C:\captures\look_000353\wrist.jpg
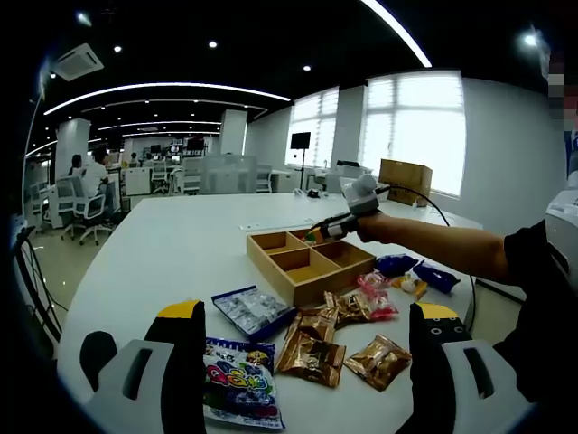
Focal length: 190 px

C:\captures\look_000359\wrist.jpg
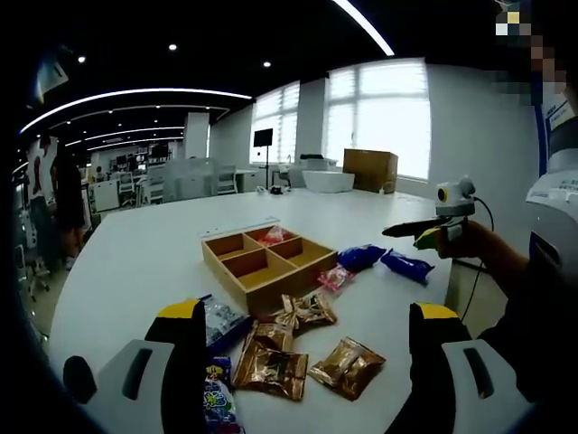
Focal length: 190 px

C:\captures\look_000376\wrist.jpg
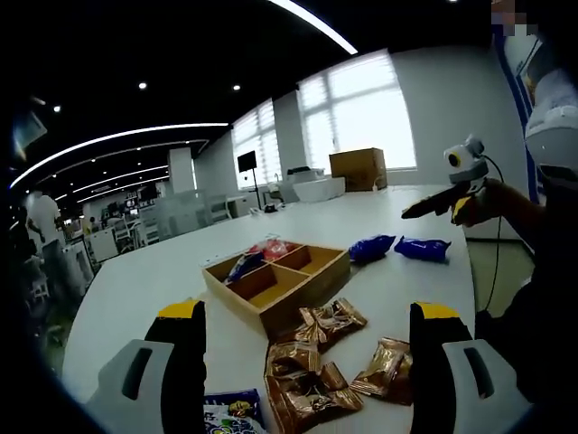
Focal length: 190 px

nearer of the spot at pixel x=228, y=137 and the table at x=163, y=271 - the table at x=163, y=271
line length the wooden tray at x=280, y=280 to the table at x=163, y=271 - 391 mm
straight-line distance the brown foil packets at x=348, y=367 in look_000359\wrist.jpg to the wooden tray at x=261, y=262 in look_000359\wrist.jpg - 260 mm
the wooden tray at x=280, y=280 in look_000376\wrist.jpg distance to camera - 328 mm
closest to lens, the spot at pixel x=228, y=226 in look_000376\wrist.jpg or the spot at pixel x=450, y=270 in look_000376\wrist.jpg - the spot at pixel x=450, y=270 in look_000376\wrist.jpg
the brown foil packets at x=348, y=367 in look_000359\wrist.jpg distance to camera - 153 mm
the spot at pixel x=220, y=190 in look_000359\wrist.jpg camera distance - 3060 mm
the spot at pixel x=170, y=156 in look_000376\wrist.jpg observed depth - 4386 mm
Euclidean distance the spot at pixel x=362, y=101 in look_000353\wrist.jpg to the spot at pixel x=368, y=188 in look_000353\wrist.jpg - 3193 mm
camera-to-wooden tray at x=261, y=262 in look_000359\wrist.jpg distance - 365 mm
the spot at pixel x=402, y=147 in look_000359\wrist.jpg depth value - 2188 mm
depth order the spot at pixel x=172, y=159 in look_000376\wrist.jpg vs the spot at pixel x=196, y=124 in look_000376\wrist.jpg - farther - the spot at pixel x=172, y=159 in look_000376\wrist.jpg
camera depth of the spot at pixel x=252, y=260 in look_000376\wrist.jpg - 333 mm
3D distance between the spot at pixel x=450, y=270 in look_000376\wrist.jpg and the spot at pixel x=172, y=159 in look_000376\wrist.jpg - 6171 mm
